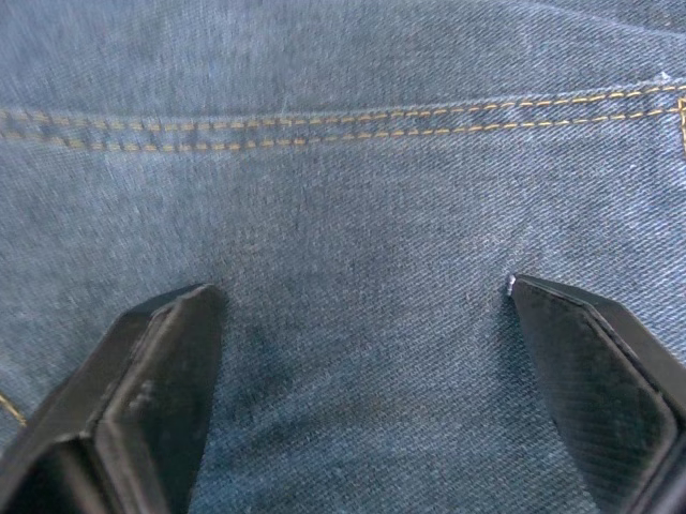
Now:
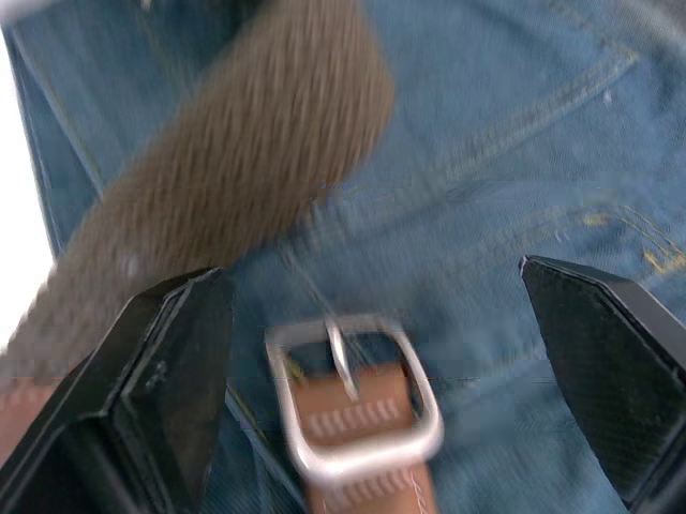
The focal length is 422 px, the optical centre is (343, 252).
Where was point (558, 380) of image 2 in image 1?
on the gripper
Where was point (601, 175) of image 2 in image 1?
out of view
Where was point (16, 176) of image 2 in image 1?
out of view
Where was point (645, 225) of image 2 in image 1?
out of view
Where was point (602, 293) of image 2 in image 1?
on the gripper
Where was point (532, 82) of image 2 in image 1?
out of view
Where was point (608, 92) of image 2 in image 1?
out of view
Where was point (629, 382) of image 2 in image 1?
on the gripper
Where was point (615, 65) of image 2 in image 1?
out of view
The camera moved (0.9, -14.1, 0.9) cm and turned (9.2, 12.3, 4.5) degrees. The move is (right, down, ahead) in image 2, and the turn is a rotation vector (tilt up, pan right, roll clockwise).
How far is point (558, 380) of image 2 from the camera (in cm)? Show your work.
In image 1: it moves with the camera, so can't triangulate
Depth by eye ≈ 8.8 cm
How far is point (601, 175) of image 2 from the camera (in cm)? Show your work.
In image 1: out of view, so can't triangulate
Depth by eye ≈ 18.5 cm
